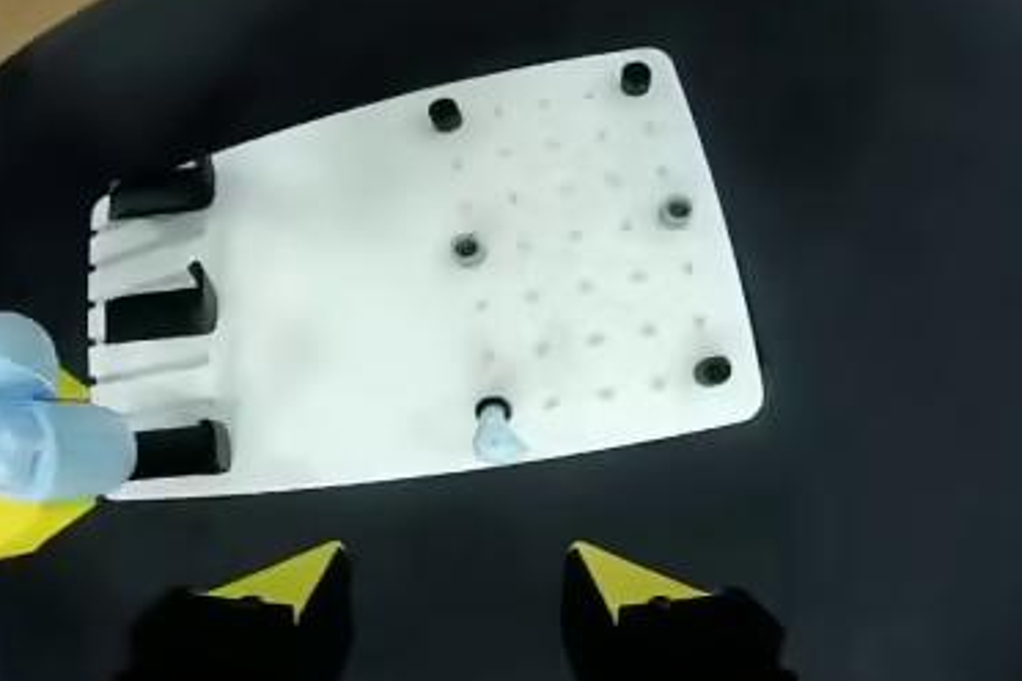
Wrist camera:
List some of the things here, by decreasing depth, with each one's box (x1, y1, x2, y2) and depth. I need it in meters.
1. white perforated board: [88, 49, 764, 500], 0.220 m
2. light blue plastic piece: [473, 404, 527, 467], 0.180 m

